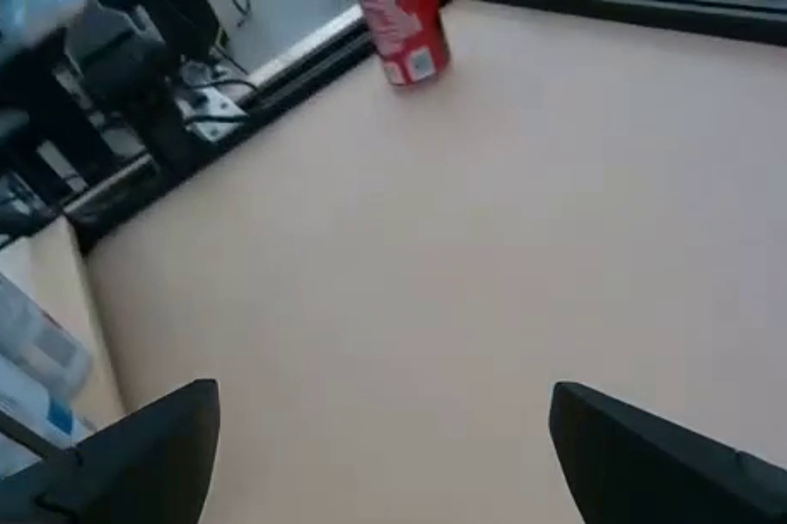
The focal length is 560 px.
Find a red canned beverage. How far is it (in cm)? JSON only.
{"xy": [395, 31], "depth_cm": 49.1}
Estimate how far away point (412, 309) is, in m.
0.345
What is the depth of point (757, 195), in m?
0.297
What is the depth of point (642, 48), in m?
0.427
